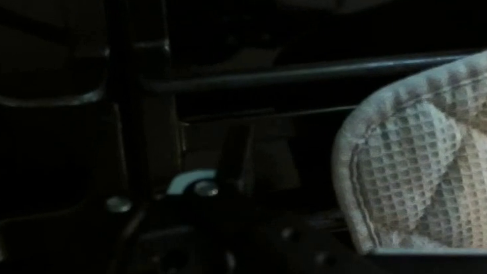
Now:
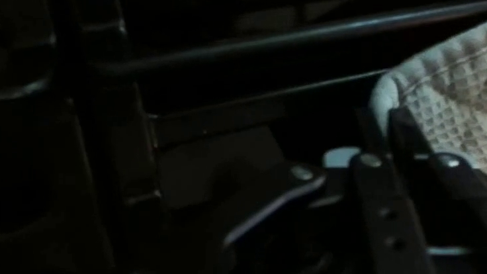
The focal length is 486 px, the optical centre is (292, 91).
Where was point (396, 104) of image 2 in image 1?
moved
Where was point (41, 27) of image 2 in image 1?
[98, 40]
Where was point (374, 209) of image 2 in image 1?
on the gripper
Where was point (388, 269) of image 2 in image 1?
on the gripper
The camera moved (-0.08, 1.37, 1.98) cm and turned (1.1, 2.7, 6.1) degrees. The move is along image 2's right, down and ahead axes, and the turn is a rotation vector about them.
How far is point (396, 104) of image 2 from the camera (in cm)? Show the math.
Same point in image 1: it moved, so can't triangulate
Depth ≈ 16.5 cm
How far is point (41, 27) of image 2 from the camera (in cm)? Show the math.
Same point in image 1: (98, 40)
Lens distortion: small
Without the rotation = (98, 40) rotated by (-1.1, -2.7, -6.1) degrees = (67, 71)
Disparity in y = 71 - 27 = 44 px
Pixels from centre = 71 - 91 = -20 px
Depth = (focal length · move down - pixels from centre · move ahead) / disparity = (486 · 1.37 - (-20) · 1.98) / 44 = (665.82 - (-39.6)) / 44 = 705.42 / 44 = 16.0 cm
